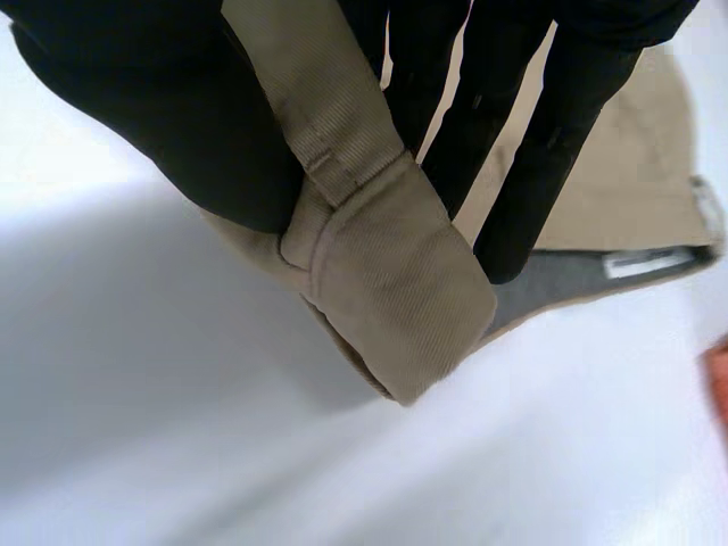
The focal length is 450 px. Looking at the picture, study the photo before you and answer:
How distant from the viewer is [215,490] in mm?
166

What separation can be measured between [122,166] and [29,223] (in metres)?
0.04

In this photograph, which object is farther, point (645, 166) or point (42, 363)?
point (645, 166)

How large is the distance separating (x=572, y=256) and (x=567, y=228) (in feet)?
0.06

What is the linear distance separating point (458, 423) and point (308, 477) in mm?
77

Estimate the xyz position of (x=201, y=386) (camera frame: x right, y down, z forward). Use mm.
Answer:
(-61, 45, 172)

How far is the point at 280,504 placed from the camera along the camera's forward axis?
0.571ft

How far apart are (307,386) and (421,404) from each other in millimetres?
57

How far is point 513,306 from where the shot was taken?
247mm

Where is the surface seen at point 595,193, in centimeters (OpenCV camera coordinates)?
(15.2, -4.9, 28.9)

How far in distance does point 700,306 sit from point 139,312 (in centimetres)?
37.8

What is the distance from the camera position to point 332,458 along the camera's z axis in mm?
186

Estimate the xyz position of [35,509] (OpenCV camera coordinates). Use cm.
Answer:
(-10.7, 7.9, 14.7)

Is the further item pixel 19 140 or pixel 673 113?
pixel 673 113

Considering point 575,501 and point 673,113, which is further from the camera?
point 673,113

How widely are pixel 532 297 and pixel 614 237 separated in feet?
0.27

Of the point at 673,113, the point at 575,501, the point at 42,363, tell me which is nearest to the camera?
the point at 42,363

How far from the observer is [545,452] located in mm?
234

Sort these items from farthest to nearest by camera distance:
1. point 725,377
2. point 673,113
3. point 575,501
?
point 673,113 > point 725,377 > point 575,501

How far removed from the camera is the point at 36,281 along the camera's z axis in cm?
15.9

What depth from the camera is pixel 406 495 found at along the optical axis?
196mm

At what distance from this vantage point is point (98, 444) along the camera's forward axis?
0.511 ft

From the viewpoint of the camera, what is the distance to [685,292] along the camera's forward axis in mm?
329
